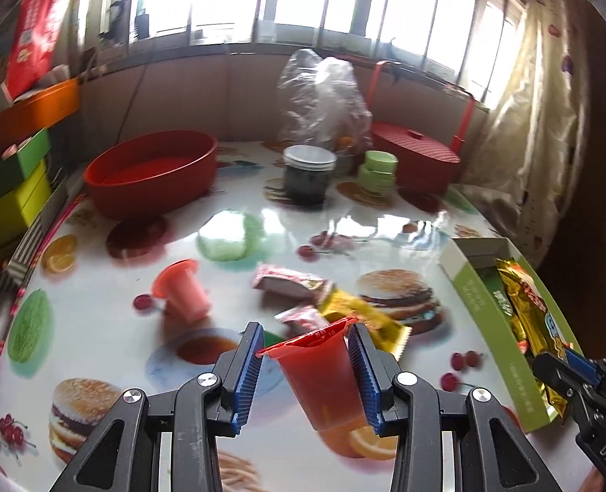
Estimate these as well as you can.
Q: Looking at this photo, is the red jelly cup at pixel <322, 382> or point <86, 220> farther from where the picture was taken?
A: point <86, 220>
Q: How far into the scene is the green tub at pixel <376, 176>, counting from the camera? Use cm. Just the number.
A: 37.7
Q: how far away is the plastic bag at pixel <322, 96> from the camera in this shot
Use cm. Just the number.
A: 36.3
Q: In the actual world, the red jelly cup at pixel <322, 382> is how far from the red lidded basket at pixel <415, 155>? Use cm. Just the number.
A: 42.9
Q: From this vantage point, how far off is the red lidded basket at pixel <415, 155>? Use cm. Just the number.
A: 40.9
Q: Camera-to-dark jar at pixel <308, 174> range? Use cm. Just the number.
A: 33.7
